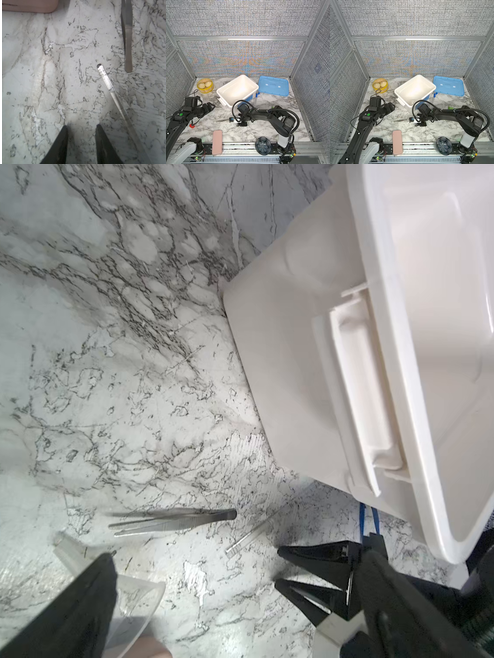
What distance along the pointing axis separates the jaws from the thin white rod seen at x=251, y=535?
152 mm or so.

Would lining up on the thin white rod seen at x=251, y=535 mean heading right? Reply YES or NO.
YES

